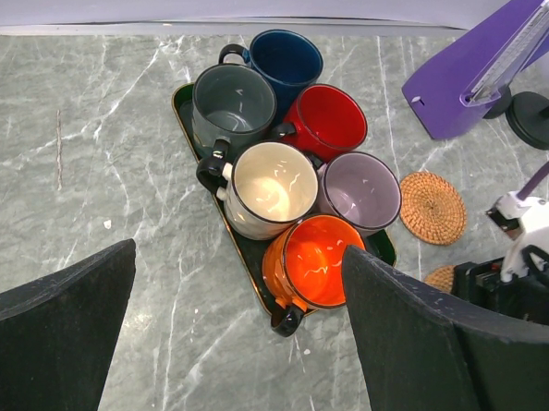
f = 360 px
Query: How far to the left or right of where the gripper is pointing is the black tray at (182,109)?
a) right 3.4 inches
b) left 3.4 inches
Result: b)
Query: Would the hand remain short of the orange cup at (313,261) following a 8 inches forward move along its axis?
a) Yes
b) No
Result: b)
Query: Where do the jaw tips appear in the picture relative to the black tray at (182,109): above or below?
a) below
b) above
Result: a)
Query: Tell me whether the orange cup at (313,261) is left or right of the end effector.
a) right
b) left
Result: a)
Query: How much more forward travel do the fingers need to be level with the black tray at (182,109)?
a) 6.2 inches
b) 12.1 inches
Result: b)
